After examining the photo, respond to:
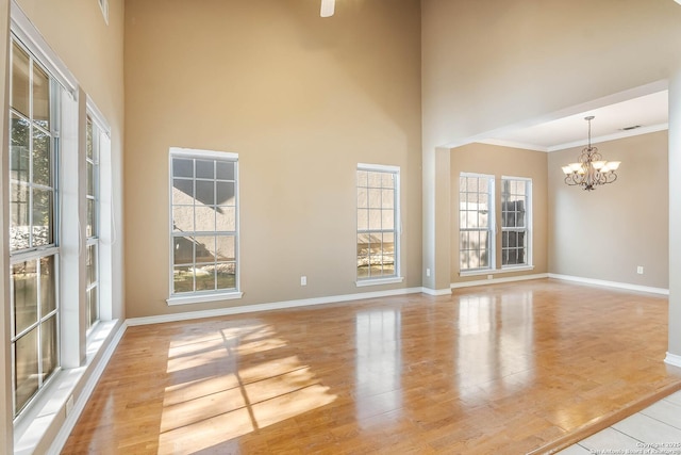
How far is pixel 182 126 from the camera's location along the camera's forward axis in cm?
430

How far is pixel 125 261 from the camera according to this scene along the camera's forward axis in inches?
159

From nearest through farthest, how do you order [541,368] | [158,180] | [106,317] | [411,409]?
[411,409], [541,368], [106,317], [158,180]

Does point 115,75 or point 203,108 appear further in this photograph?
point 203,108

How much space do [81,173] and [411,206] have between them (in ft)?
15.3

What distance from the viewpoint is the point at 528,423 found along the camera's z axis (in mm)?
2102

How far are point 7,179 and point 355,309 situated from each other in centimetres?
405

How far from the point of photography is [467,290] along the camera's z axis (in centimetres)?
621

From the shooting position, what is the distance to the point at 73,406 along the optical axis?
2131 mm

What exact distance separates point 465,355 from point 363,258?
265 cm

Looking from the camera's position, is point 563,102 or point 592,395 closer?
point 592,395

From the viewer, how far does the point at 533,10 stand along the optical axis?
400cm

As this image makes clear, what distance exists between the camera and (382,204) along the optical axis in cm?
579

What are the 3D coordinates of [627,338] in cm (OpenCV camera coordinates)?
(308, 119, 366)

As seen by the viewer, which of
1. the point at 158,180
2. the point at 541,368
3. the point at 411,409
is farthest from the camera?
the point at 158,180

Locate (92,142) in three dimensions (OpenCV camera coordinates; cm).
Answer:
(-225, -77, 308)

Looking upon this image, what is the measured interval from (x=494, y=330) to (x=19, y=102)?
448 centimetres

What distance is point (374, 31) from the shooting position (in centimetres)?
549

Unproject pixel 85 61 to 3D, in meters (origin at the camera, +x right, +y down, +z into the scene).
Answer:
(-1.86, -1.21, 2.48)

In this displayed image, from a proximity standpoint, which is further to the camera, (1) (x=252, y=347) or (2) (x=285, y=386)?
(1) (x=252, y=347)

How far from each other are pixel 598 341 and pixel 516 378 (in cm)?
155

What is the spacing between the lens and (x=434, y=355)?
3.21 m

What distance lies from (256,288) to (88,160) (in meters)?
2.51
